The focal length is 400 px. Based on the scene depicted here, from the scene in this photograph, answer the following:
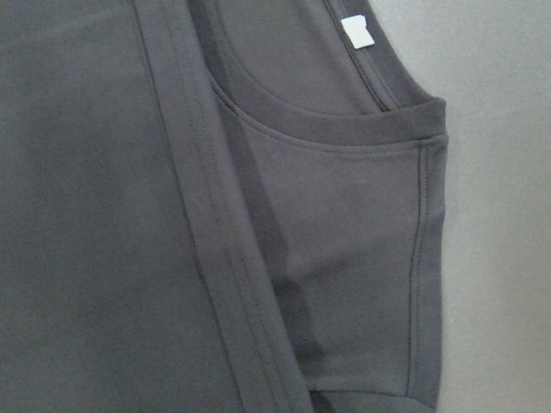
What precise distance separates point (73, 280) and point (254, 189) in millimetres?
102

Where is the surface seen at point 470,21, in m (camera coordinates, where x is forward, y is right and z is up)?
(0.219, 0.107, 0.101)

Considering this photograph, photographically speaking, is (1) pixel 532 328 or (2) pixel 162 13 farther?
(2) pixel 162 13

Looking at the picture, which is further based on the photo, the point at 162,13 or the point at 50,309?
the point at 162,13

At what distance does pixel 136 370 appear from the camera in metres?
0.192

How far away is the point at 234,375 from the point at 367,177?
0.386ft

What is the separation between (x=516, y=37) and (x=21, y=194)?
27.8cm

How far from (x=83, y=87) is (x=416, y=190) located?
7.32 inches

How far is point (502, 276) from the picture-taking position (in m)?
0.198

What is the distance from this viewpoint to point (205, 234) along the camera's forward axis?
201mm

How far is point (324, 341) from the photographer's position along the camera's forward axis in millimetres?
193

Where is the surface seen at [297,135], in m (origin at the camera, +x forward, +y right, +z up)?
(0.210, 0.011, 0.037)

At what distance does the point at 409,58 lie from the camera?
0.709 feet

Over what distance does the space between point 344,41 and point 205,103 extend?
0.083m

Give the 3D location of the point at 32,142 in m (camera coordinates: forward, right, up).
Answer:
(0.211, -0.130, 0.033)

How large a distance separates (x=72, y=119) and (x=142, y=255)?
8.3cm

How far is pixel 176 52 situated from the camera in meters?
0.218

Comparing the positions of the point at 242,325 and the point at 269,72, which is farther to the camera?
the point at 269,72

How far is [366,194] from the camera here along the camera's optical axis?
20.5 centimetres

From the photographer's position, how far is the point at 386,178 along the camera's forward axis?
0.675 feet

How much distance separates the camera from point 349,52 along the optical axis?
0.711ft
